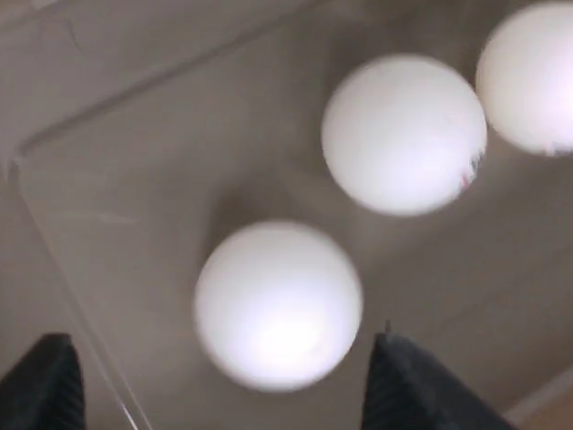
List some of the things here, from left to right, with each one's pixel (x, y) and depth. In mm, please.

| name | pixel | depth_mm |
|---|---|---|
| white ping pong ball | [279, 304] | 188 |
| white ping pong ball | [404, 135] | 194 |

